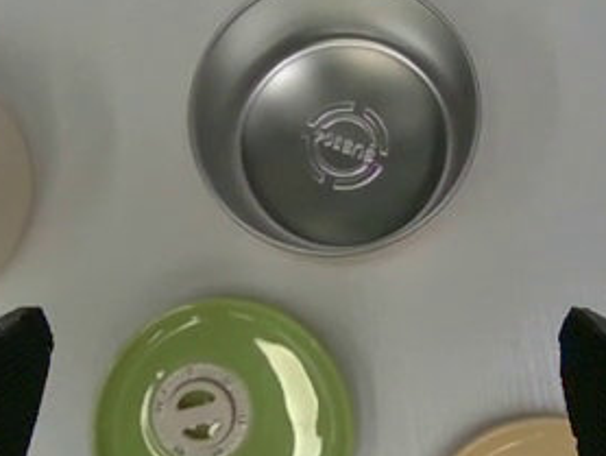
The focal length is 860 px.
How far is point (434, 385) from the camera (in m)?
0.373
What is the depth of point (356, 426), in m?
0.373
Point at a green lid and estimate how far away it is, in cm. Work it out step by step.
Location: (223, 415)
Edge pixels: (97, 434), (352, 434)
Size in pixels = 352 - 97 = 255 px
True size ≈ 11.1 cm
Distance = focal length × true size / size in pixels = 860 × 11.1 / 255 = 37.4 cm
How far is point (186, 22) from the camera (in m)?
0.412
